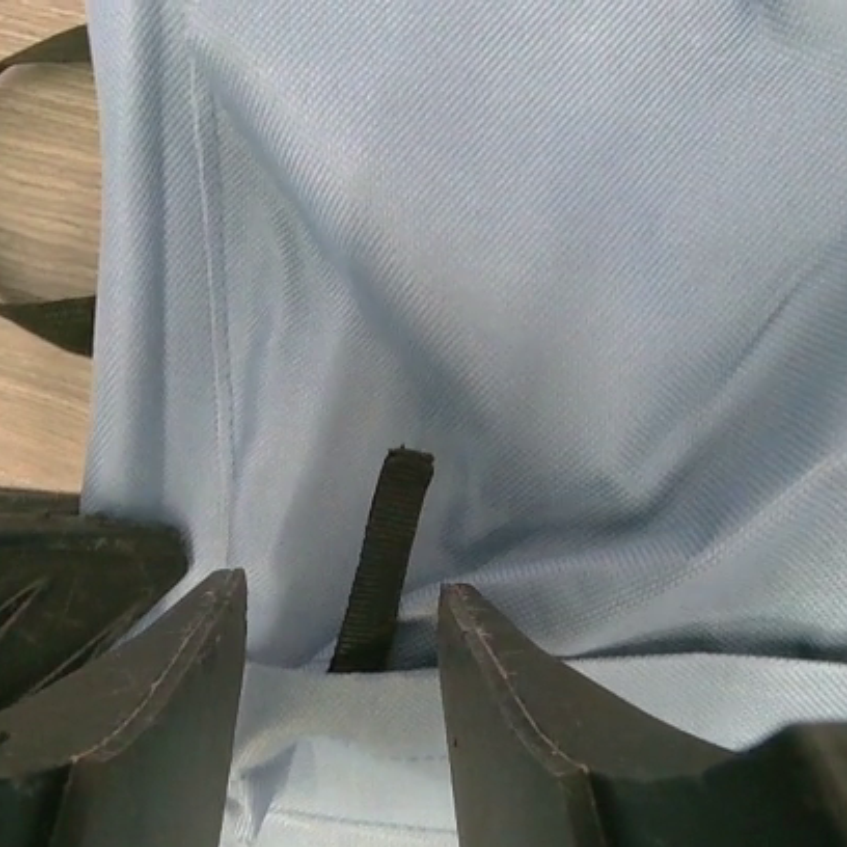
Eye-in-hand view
> Sharing only one half of the picture, left or right, which half would mostly leave out the bag @ (663,264)?
left
> In a per-half count of items, which half's total, left or right, does the bag @ (663,264) add to?
right
